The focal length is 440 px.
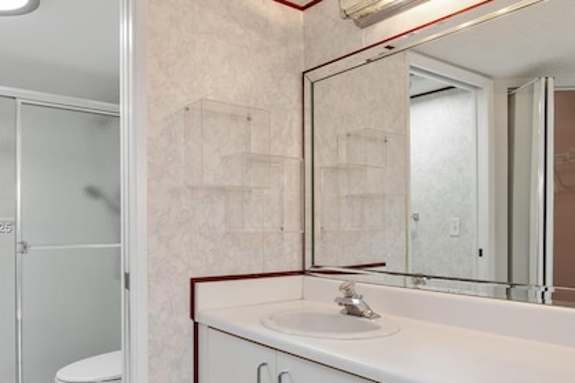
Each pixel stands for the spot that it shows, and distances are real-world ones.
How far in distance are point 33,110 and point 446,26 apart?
8.34 feet

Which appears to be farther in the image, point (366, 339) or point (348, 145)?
point (348, 145)

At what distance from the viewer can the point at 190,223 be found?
70.1 inches

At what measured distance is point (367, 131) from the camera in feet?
6.40

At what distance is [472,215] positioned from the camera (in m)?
1.54

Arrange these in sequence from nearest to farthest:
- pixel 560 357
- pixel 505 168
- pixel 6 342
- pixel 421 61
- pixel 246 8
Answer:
pixel 560 357, pixel 505 168, pixel 421 61, pixel 246 8, pixel 6 342

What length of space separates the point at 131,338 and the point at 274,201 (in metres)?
0.85

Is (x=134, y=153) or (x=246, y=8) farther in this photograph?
(x=246, y=8)

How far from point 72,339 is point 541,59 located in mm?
3035

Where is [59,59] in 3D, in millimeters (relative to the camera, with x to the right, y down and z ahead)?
(-1392, -794, 2723)

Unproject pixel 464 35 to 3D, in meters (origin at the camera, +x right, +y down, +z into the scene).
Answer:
(0.60, -0.53, 1.58)

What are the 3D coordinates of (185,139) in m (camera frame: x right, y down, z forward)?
(-0.42, -0.20, 1.79)

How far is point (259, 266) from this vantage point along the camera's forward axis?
198cm

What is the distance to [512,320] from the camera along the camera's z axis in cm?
134

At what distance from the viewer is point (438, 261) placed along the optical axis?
5.32ft

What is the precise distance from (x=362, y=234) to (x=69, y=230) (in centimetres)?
207

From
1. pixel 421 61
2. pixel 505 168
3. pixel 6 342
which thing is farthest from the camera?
pixel 6 342

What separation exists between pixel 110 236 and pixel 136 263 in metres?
1.65

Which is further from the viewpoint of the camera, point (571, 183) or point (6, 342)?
point (6, 342)

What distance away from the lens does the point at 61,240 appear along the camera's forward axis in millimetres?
2896

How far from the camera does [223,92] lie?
75.6 inches

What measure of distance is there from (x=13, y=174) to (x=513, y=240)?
2.90 metres

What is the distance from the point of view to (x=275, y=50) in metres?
2.12
